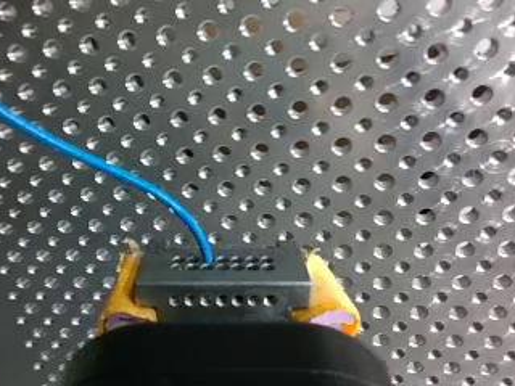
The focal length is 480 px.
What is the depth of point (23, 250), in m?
0.304
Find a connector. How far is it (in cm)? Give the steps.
Location: (226, 293)
Opposite edges: (135, 282), (309, 282)
Span in pixels = 309 - 135 = 174 px
True span ≈ 4.0 cm
Depth = focal length * true span / span in pixels = 480 * 4.0 / 174 = 11.0 cm
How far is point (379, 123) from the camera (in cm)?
23.1
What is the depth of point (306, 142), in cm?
24.6
